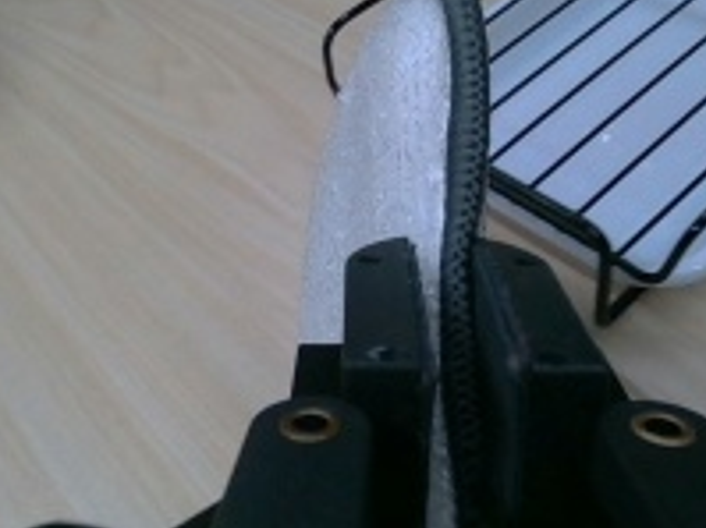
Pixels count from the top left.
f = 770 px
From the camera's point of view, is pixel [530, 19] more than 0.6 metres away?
no
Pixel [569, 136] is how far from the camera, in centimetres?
28.2 centimetres
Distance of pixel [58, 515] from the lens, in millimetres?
235 millimetres
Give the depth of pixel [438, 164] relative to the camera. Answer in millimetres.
116 millimetres
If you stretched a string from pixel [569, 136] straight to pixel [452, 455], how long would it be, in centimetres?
21.9 centimetres
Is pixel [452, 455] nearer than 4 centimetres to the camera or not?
no
